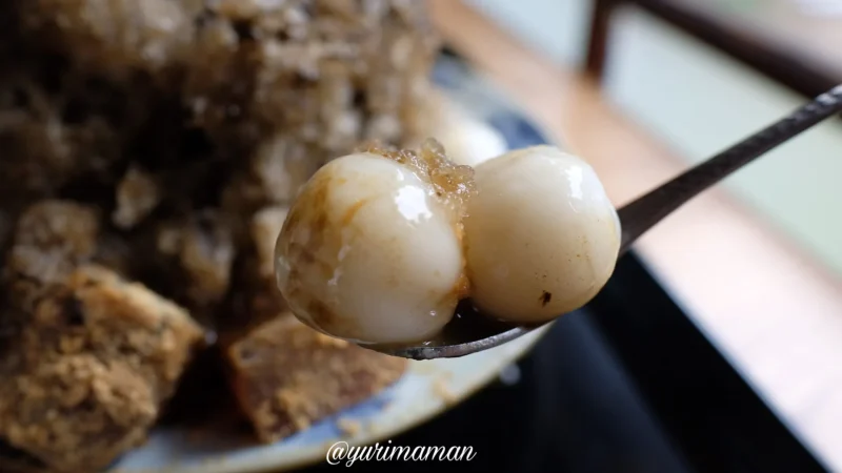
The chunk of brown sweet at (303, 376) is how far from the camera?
approximately 20.3 cm
